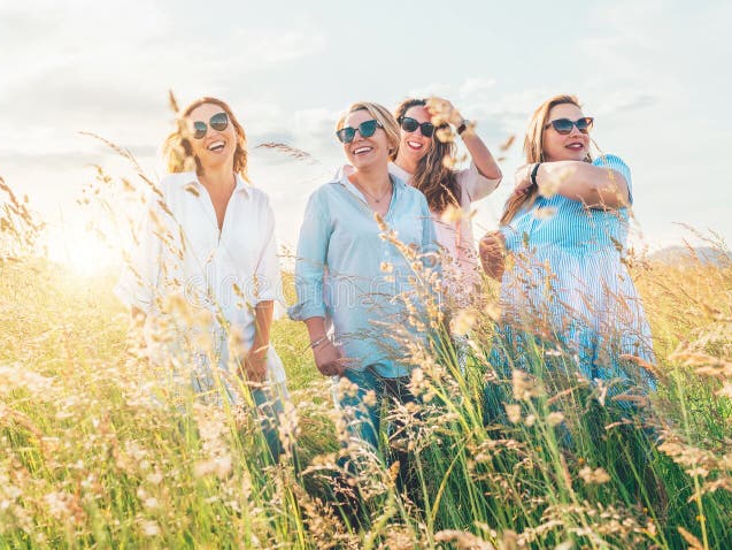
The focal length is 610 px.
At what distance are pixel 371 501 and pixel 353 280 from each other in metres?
1.14

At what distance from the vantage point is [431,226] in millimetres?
3612

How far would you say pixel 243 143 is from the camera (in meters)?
4.06

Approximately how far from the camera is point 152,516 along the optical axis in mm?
1714

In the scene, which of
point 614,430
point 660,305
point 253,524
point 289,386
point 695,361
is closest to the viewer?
point 695,361

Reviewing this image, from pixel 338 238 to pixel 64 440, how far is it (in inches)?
65.6

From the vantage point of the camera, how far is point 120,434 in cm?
238

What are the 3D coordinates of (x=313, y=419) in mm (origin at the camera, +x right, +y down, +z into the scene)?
(-309, 841, 3553)

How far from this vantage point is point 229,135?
3705 mm

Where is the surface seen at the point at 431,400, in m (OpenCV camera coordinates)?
(0.29, 0.55, 2.67)

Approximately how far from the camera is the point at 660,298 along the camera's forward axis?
3405 millimetres

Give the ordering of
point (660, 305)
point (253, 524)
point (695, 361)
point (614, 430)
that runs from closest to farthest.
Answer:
point (695, 361) → point (253, 524) → point (614, 430) → point (660, 305)

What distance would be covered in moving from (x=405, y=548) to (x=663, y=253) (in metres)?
4.12

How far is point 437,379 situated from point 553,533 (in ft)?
2.39

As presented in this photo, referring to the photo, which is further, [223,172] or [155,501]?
[223,172]

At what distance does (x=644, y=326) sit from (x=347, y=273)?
57.7 inches

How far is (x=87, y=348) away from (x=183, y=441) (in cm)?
68

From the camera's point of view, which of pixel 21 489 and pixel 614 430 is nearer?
pixel 21 489

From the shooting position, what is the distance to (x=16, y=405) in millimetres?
2948

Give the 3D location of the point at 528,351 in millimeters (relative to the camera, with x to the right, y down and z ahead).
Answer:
(680, 320, 2567)

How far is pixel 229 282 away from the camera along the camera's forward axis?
3413 millimetres

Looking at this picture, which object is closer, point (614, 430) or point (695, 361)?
point (695, 361)

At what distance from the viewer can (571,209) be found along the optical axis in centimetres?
308
